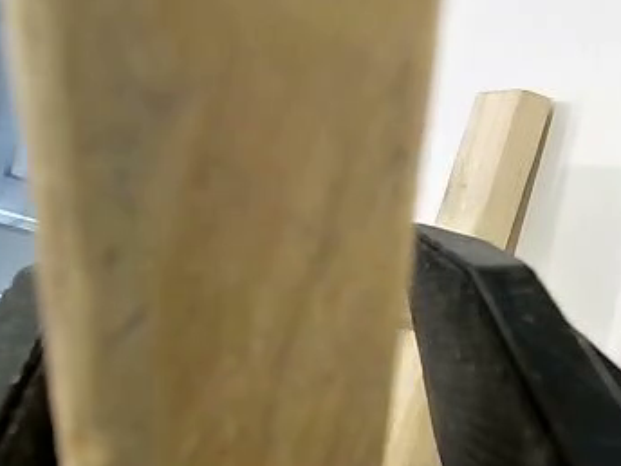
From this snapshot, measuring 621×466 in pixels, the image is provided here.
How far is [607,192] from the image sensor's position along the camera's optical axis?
0.739 ft

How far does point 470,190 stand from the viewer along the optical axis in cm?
26.5

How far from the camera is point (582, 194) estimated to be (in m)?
0.237

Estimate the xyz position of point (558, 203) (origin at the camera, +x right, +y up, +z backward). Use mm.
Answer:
(109, 13, -247)

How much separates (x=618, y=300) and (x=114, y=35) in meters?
0.213

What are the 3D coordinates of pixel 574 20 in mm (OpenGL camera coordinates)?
(126, 102, -266)

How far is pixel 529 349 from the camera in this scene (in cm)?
6.3

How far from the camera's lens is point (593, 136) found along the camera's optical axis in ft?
0.785

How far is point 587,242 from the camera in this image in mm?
228

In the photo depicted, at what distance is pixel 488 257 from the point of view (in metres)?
0.074

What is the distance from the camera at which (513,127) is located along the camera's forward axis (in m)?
0.256

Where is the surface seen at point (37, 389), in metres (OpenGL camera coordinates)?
(-0.030, -0.017, -0.059)

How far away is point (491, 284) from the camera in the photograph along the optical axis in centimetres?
6.9
